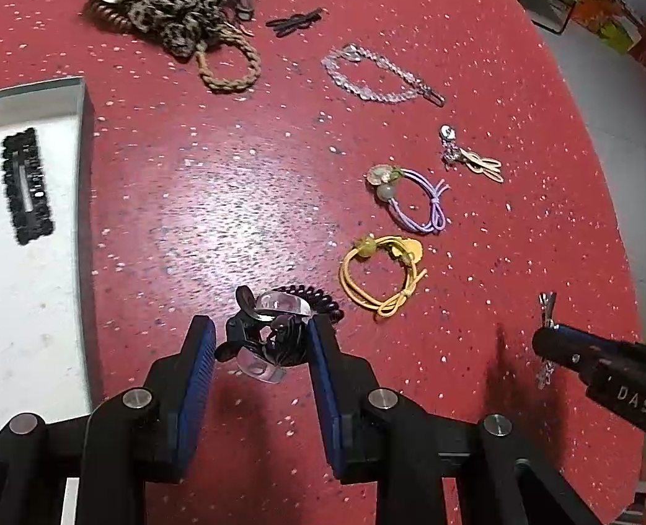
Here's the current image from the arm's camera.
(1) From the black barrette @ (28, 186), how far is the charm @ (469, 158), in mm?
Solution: Approximately 324 mm
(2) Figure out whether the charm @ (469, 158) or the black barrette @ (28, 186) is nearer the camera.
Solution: The black barrette
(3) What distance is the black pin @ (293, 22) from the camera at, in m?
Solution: Approximately 0.279 m
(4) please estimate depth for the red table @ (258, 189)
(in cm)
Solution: Approximately 23.4 cm
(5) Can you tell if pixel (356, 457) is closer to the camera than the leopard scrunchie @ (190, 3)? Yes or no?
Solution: Yes
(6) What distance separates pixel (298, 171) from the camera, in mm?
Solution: Approximately 246 mm
